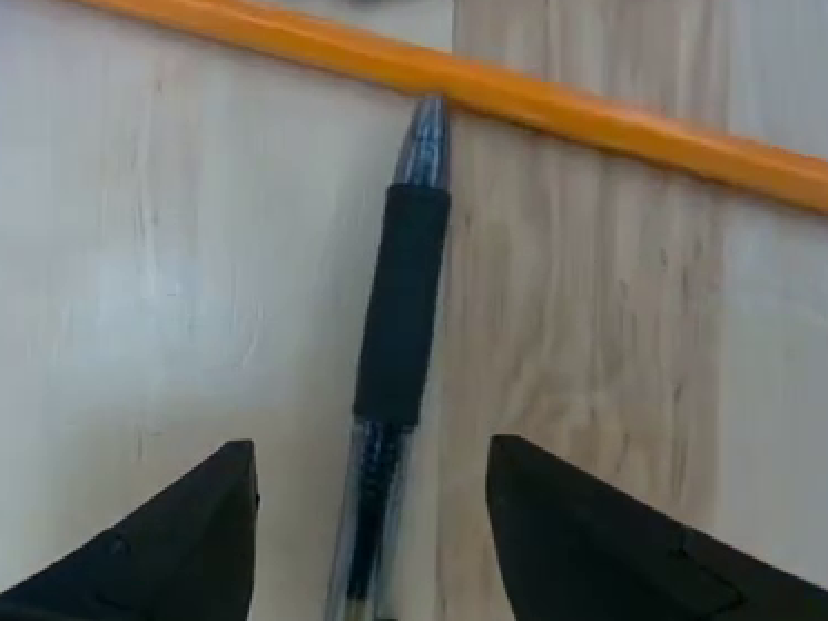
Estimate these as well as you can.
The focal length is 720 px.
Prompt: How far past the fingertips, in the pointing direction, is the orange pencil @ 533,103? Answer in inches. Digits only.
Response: 1.2

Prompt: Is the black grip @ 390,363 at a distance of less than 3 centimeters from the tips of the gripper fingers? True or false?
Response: true

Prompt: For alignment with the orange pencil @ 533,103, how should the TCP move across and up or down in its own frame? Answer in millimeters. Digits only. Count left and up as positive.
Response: (-27, 53)

